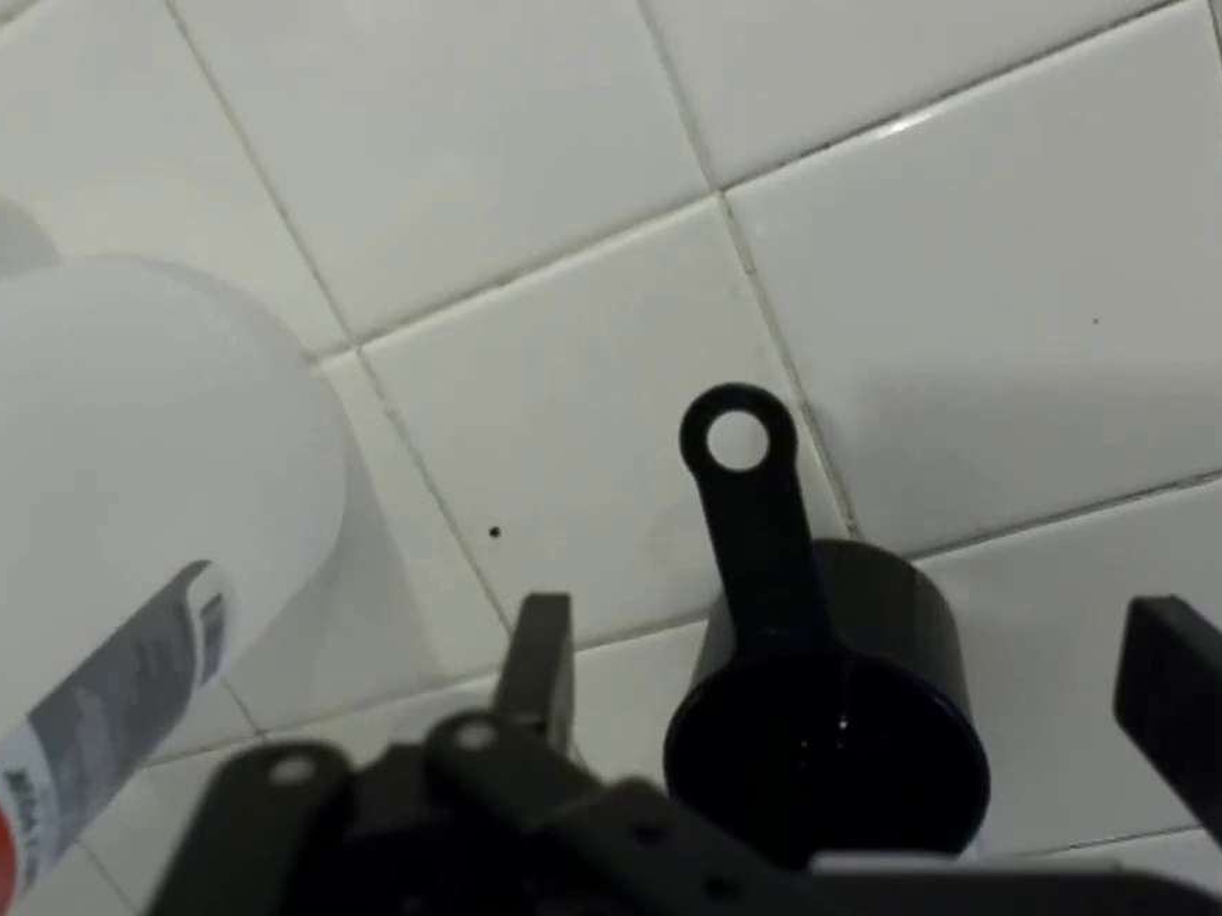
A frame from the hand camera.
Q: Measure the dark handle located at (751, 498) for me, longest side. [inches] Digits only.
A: 2.4
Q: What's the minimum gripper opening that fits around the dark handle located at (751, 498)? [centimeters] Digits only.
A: 2.1
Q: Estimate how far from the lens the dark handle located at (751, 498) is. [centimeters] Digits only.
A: 21.4
